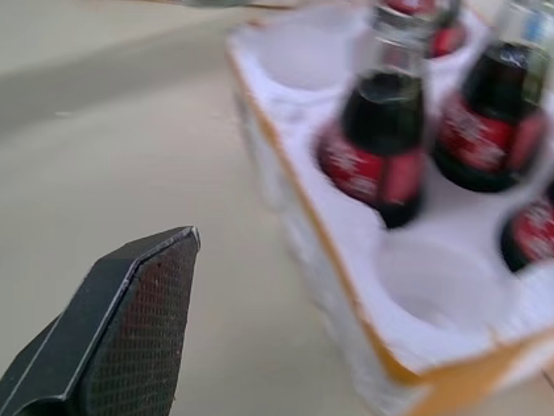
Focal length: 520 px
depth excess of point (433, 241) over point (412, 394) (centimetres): 6.2
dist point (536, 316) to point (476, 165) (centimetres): 9.4
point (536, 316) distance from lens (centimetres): 22.4
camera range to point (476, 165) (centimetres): 28.5
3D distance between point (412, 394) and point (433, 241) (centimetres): 9.2
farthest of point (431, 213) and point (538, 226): point (431, 213)
